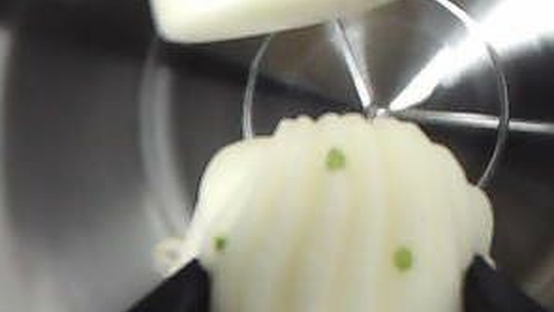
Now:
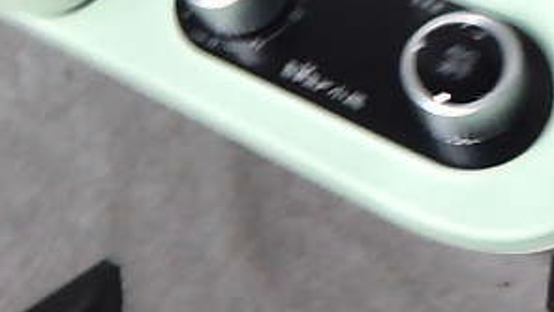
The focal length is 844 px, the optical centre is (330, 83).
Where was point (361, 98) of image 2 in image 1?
out of view
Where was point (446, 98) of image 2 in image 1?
out of view
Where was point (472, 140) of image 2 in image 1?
out of view
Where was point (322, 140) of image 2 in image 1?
out of view
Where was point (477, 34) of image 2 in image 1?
out of view
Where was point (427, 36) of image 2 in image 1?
out of view
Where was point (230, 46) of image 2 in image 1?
out of view
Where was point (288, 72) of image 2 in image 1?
out of view
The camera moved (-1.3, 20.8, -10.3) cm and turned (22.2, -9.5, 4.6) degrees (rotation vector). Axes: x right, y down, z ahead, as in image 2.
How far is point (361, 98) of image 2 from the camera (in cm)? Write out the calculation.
Match in image 1: out of view, so can't triangulate
Depth: about 26.1 cm
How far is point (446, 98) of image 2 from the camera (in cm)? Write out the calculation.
Match in image 1: out of view, so can't triangulate
Depth: about 23.4 cm
